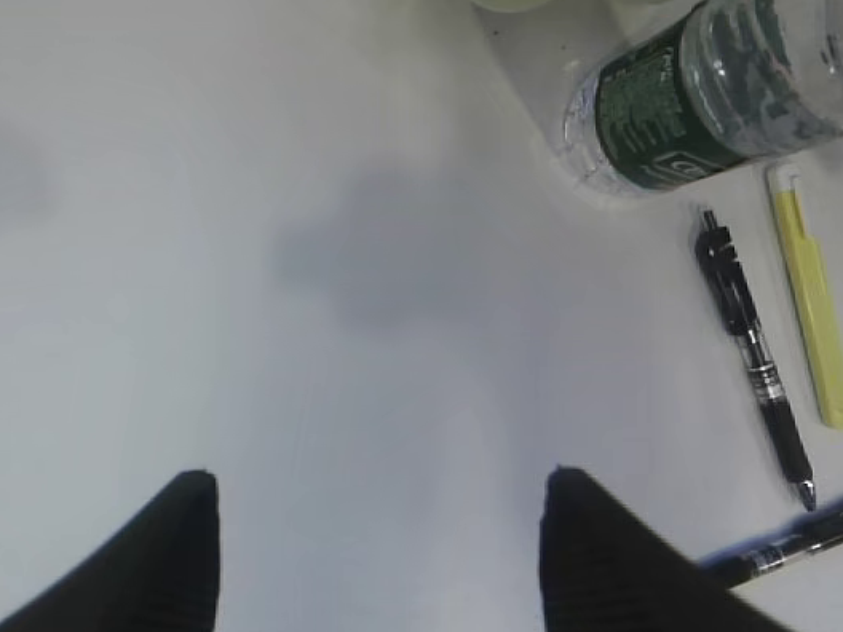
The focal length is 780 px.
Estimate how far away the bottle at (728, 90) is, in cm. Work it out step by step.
Actual span ≈ 5.3 cm
Endpoints: (702, 5), (750, 160)
Span in pixels = √((750 - 702)² + (160 - 5)²) = 162 px
Depth = focal length · actual span / span in pixels = 780 · 5.3 / 162 = 25.5 cm
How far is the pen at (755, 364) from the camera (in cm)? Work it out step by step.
Actual span ≈ 14.5 cm
Endpoints: (701, 210), (805, 506)
Span in pixels = √((805 - 701)² + (506 - 210)²) = 314 px
Depth = focal length · actual span / span in pixels = 780 · 14.5 / 314 = 36.0 cm
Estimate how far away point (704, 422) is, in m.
0.355
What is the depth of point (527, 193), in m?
0.333
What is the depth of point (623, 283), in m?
0.345
